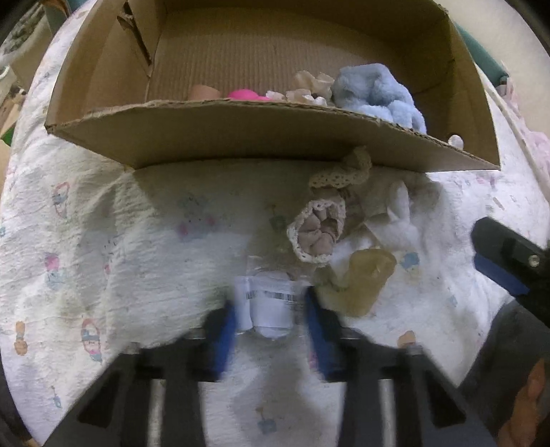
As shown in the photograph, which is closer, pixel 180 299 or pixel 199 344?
pixel 199 344

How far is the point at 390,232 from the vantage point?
4.66 inches

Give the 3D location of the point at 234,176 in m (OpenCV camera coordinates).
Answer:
(-0.025, -0.029, 0.134)

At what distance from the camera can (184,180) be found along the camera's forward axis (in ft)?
0.404

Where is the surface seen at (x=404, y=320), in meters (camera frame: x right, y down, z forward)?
(0.095, 0.069, 0.129)

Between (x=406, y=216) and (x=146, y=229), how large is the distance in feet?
0.508

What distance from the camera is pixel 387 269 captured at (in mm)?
114

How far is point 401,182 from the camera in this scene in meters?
0.115

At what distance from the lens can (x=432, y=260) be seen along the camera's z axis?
0.149 meters

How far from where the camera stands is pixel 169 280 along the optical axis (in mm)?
109

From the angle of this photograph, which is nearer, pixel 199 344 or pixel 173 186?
pixel 199 344

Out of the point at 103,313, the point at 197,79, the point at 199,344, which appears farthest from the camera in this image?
the point at 197,79

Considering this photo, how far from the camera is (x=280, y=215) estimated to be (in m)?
0.138

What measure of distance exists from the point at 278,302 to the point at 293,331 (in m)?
0.023

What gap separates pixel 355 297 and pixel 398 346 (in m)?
0.059

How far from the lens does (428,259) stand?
14.9cm

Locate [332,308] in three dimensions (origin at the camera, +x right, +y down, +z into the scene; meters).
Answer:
(0.036, 0.052, 0.126)

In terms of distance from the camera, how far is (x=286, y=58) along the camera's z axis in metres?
0.155

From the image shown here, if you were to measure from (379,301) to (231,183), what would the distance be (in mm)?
126

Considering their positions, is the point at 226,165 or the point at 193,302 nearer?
the point at 193,302

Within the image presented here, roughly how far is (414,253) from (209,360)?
16.0 centimetres

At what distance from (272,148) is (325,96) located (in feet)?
0.235

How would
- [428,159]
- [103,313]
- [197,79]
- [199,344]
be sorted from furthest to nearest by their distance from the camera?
[197,79], [428,159], [103,313], [199,344]
